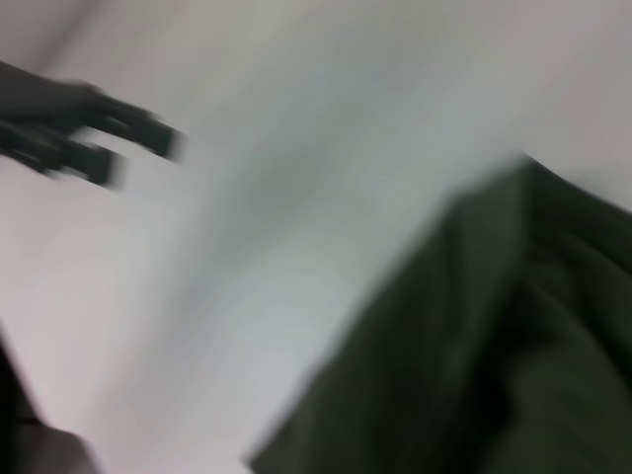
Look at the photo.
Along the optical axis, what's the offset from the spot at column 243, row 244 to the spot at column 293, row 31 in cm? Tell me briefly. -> by 8.0 centimetres
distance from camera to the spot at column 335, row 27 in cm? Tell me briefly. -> Roughly 53.0 centimetres from the viewpoint.
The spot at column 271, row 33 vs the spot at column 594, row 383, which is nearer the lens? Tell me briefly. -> The spot at column 594, row 383 sits closer.
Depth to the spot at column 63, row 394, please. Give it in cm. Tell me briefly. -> Close to 52.2 centimetres.
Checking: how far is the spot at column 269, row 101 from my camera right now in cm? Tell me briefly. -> Roughly 53.8 centimetres from the viewpoint.
